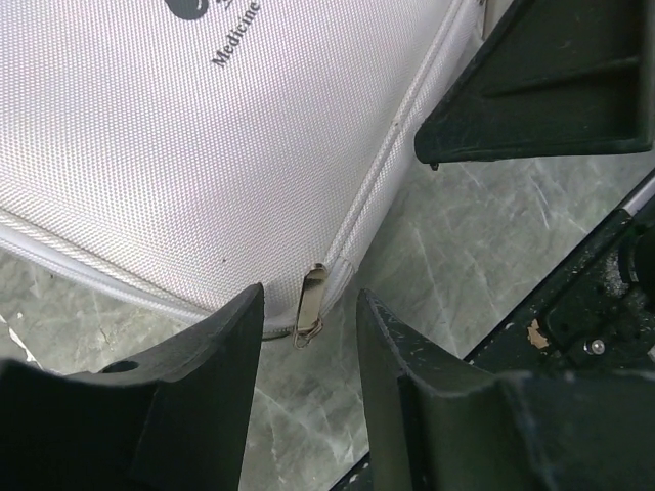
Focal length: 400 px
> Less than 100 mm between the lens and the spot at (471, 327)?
No.
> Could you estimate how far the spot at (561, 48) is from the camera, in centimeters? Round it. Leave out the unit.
12
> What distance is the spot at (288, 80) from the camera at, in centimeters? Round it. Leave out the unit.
18
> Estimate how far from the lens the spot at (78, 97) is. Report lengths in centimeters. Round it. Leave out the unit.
16
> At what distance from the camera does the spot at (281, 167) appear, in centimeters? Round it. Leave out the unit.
17
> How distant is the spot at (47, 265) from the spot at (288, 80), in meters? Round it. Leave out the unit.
0.12
